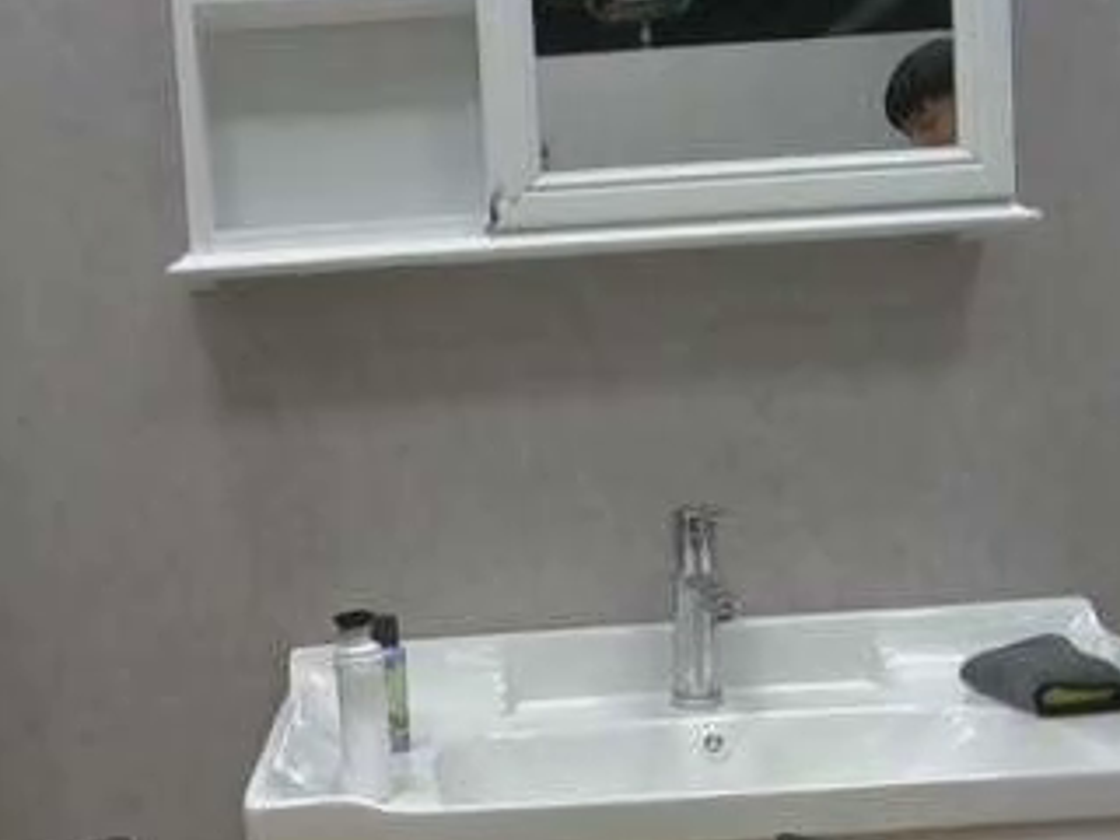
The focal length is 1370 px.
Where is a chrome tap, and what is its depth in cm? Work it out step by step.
Location: (705, 600)
Edges: (705, 509), (705, 708)
Apparent size = 708 - 509 = 199 px
True size ≈ 19.2 cm
Distance = focal length · true size / apparent size = 1370 · 19.2 / 199 = 132.2 cm
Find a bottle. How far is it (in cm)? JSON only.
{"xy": [362, 666], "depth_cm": 103.5}
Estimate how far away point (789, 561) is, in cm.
137.5
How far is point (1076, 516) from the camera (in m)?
1.37
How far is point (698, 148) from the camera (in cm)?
125.3
